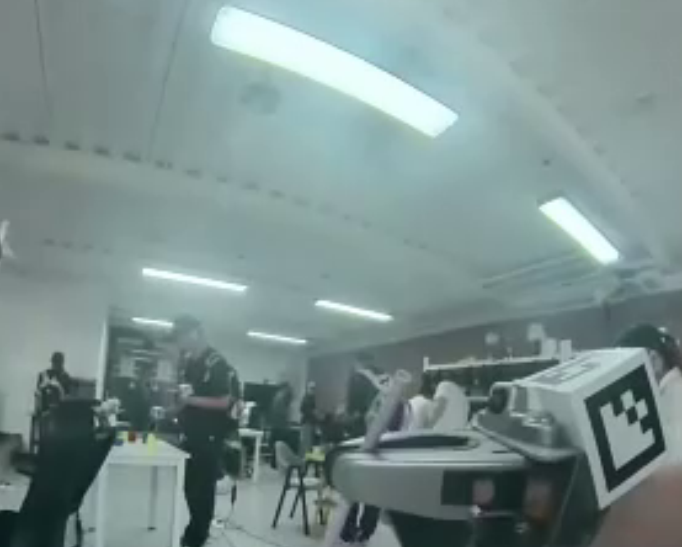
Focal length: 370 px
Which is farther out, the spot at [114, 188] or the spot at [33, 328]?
Comparing the spot at [114, 188] with the spot at [33, 328], the object at greater depth is the spot at [33, 328].
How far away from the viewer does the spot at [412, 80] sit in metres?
The spot at [412, 80] sits 2.12 m from the camera.
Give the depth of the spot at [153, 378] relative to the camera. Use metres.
Along the camera's viewing axis, the spot at [153, 378] is 4.30 m out.
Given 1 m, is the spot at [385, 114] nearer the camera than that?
No.
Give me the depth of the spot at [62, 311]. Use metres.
The distance between the lens and the spot at [62, 311] is 4.04 m.
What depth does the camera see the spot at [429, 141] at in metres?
In camera coordinates, the spot at [429, 141] has a depth of 2.60 m.
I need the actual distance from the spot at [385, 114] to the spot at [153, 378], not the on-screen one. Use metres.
The Euclidean distance from the spot at [385, 114] to the spot at [153, 378] measures 4.04 m.
